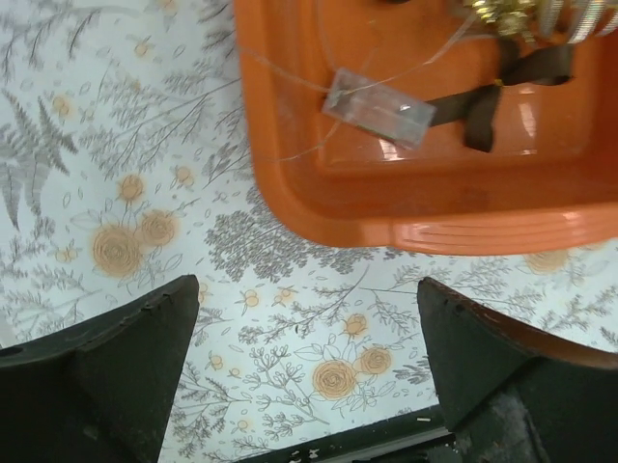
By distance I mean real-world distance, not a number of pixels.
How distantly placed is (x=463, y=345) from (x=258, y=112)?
0.479ft

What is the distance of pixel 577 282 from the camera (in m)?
0.32

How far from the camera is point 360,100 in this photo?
278 millimetres

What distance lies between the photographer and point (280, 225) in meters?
0.31

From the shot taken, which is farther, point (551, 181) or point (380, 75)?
point (380, 75)

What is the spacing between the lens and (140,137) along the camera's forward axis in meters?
0.30

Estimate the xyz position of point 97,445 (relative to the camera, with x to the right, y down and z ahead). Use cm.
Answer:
(-4.6, 4.5, 8.0)

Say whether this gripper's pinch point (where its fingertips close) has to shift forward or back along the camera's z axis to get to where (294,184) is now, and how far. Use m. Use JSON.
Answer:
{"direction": "forward", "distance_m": 0.059}

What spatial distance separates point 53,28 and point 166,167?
0.13 meters

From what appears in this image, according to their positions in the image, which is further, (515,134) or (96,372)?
(515,134)

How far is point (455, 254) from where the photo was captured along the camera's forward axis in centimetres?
20.3

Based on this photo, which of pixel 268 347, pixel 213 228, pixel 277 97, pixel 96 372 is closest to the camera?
pixel 96 372

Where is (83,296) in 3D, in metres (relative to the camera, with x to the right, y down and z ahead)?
(-0.198, 0.054, 0.325)

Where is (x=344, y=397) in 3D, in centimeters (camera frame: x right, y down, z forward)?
(3.1, 15.0, 34.4)

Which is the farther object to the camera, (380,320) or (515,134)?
(380,320)

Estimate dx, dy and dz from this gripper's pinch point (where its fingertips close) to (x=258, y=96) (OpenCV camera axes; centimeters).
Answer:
(-2.4, -8.9, 4.1)

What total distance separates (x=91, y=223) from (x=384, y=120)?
25.2cm

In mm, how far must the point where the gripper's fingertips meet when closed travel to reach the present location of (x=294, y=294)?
179

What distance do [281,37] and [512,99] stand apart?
18.5 cm

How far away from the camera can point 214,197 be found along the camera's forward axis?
0.31 m

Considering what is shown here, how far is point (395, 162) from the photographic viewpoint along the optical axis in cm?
29.8

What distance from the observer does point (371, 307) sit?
1.073 feet

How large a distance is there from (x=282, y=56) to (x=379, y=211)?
105 millimetres

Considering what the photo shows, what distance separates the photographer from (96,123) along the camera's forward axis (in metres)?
0.30

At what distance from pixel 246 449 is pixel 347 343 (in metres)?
0.14

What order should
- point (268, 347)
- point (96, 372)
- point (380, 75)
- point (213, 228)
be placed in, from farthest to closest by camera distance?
point (268, 347) → point (213, 228) → point (380, 75) → point (96, 372)

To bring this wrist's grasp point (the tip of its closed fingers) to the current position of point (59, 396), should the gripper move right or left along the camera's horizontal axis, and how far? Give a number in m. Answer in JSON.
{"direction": "left", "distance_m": 0.043}
